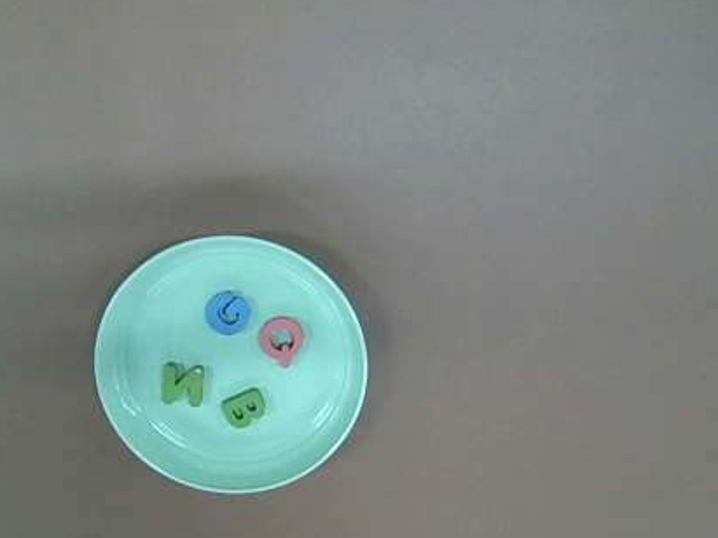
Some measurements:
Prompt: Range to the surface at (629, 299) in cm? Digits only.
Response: 52.5

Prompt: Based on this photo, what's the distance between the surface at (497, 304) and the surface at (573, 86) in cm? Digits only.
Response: 16.6

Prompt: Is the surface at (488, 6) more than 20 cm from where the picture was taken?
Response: yep

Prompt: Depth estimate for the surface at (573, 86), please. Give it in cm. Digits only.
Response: 49.6

